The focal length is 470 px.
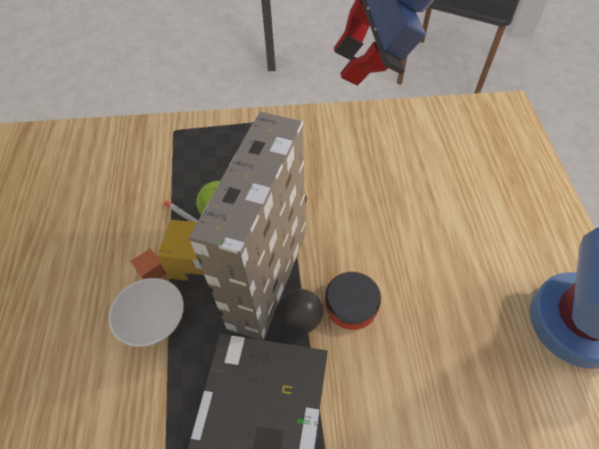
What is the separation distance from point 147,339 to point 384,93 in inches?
75.80

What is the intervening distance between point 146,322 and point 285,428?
0.27 m

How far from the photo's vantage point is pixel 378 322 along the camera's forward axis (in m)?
0.71

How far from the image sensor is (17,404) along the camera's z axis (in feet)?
2.17

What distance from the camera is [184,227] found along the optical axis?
0.73 meters

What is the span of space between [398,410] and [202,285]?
1.151ft

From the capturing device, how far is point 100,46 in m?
2.56

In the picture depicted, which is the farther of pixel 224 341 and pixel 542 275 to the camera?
pixel 542 275

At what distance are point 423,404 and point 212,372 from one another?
29.6 centimetres

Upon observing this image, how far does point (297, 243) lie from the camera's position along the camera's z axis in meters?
0.75

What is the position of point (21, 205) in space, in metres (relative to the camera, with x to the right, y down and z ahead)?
(-0.492, -0.034, 0.850)

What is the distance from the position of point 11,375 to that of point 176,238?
299 mm

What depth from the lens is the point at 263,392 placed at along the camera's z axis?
2.077 feet

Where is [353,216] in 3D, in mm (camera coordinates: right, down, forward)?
(96, -15, 821)

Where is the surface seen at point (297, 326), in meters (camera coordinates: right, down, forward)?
(-0.003, 0.144, 0.659)

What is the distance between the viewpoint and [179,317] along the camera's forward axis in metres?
0.69

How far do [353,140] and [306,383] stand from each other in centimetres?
48.8

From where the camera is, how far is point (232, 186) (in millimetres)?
525

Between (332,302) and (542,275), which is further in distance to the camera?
(542,275)

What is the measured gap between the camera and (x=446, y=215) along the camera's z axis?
0.82 m
